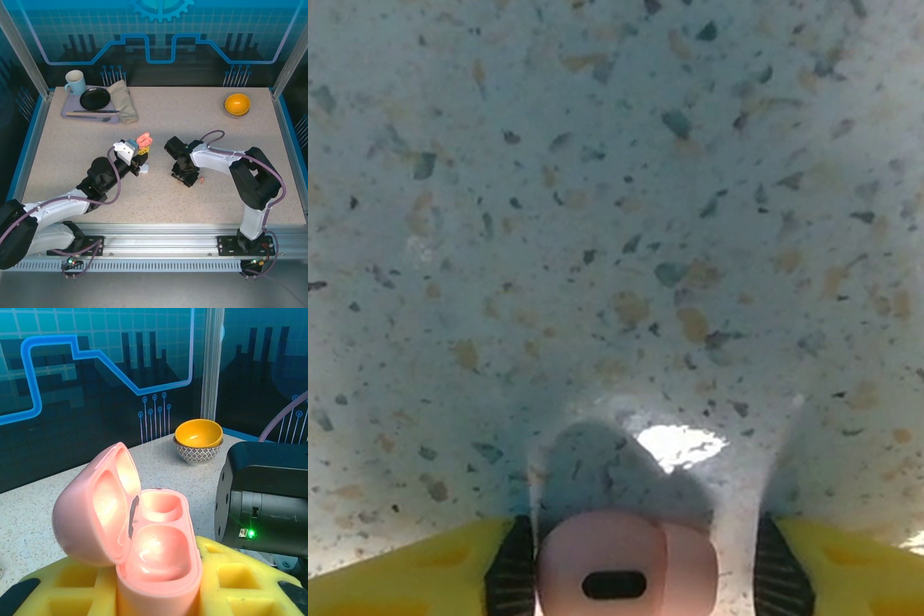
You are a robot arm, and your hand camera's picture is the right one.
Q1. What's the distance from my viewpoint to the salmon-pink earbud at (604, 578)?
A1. Approximately 8.7 cm.

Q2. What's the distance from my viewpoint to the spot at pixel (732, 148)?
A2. Approximately 7.0 cm.

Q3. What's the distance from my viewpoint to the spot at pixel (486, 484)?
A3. Approximately 9.2 cm.

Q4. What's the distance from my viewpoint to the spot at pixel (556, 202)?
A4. Approximately 7.5 cm.

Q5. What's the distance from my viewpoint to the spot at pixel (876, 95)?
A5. Approximately 6.6 cm.

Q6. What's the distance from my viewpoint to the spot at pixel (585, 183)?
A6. Approximately 7.3 cm.

